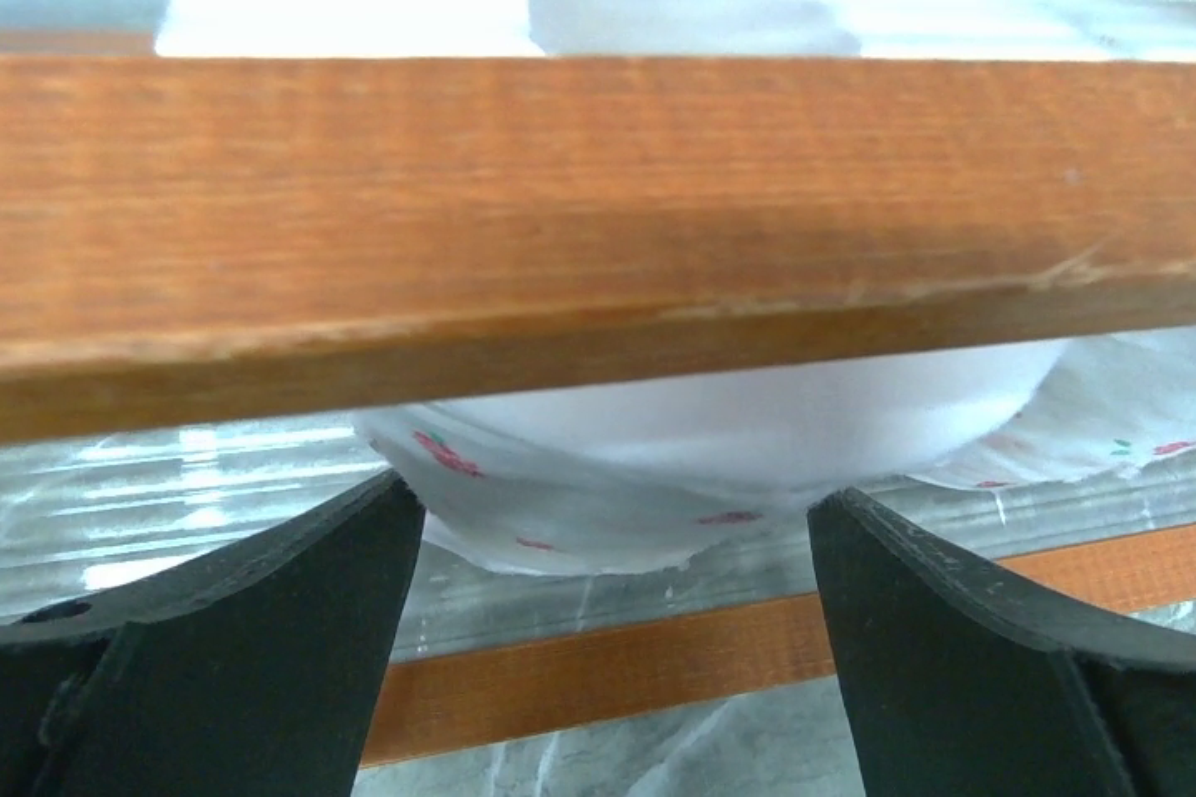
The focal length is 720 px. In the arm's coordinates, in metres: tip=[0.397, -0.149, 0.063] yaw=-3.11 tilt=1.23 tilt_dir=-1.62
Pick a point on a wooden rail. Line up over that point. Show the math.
Wooden rail: at (605, 200)
Going straight down, the gripper lands at: (613, 487)
Gap right in the image ≈ -0.019 m
Gap up in the image ≈ -0.008 m (measured in the arm's xy plane; from this camera angle, the point appears above the landing spot)
Image right, in the arm's axes = (cos(yaw), sin(yaw)) = (cos(-3.11), sin(-3.11)) = (-1.000, -0.032)
Image up, in the arm's axes = (-sin(yaw), cos(yaw)) = (0.032, -1.000)
Move = gap right · image right + gap up · image up = -0.019 · (-1.000, -0.032) + (-0.008) · (0.032, -1.000) = (0.019, 0.009) m
Goal = tip + move = (0.397, -0.149) + (0.019, 0.009) = (0.416, -0.140) m
Distance to move = √(0.019² + 0.009²) = 0.021 m
Already lined up (within 0.02 m)? 0.021 ≥ 0.02, so no
